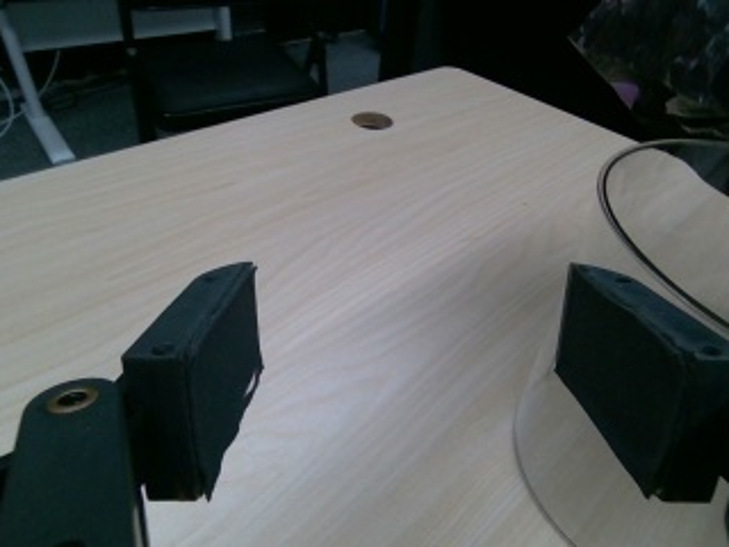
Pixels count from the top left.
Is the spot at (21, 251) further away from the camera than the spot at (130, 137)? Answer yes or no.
No.

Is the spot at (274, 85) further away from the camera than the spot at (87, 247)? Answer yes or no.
Yes.

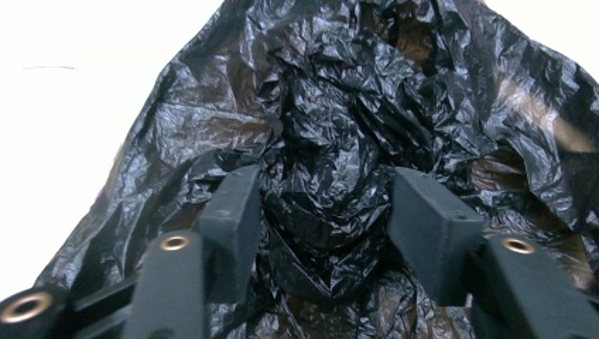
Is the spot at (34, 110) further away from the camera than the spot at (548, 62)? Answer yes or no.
Yes.

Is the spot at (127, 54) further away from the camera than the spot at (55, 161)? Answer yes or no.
Yes.

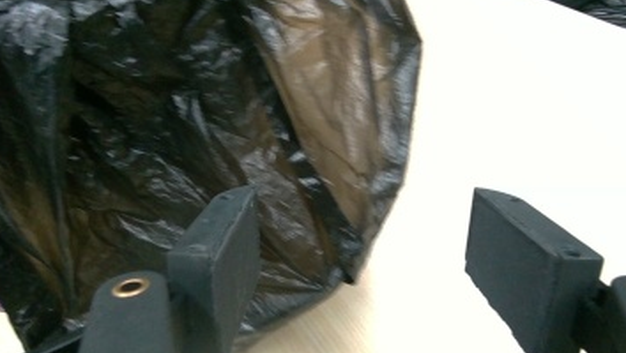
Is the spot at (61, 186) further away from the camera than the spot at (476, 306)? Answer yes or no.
No.

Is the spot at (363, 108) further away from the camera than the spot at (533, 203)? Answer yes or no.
No.

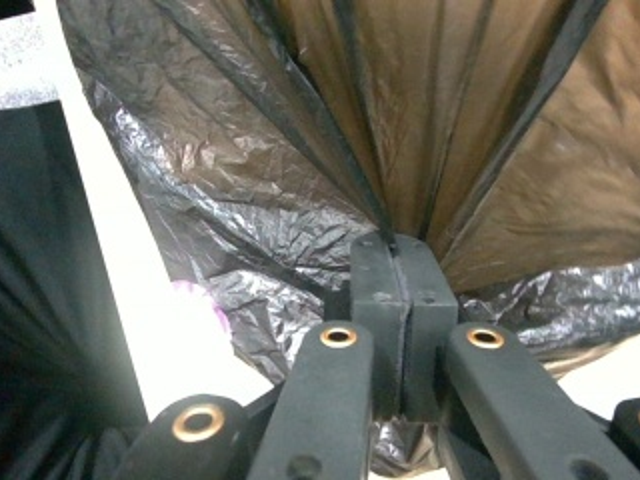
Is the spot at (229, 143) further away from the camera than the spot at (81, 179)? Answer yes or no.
No.

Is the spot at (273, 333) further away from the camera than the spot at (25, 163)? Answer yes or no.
No.

